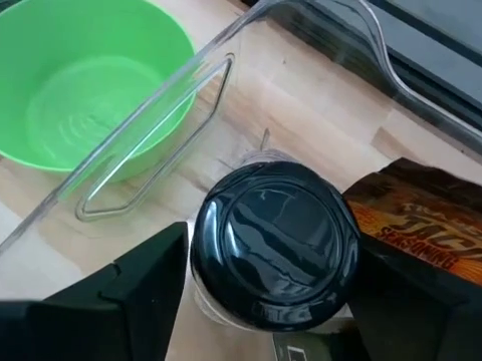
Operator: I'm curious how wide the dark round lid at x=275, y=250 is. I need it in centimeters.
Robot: 4.2
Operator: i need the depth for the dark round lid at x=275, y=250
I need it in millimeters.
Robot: 80
